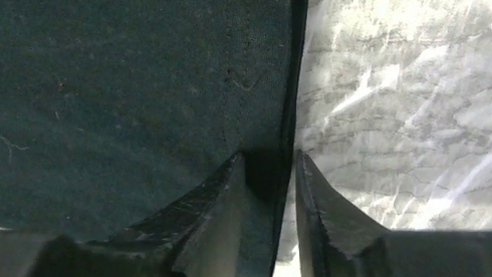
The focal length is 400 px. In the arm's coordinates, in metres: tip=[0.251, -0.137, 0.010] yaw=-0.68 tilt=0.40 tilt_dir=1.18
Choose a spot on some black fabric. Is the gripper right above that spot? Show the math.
Black fabric: at (131, 7)
Going straight down, the gripper lands at: (269, 162)
Gap right in the image: about -0.042 m
Gap up in the image: about 0.058 m
Image right, in the arm's axes = (cos(yaw), sin(yaw)) = (cos(-0.68), sin(-0.68)) = (0.778, -0.629)
Image up, in the arm's axes = (-sin(yaw), cos(yaw)) = (0.629, 0.778)
Move = gap right * image right + gap up * image up = -0.042 * (0.778, -0.629) + 0.058 * (0.629, 0.778) = (0.004, 0.072) m
New position = tip + move = (0.251, -0.137) + (0.004, 0.072) = (0.255, -0.065) m
Distance to move = sqrt(0.004^2 + 0.072^2) = 0.072 m
Lined up (within 0.02 m)? 0.072 >= 0.02, so no
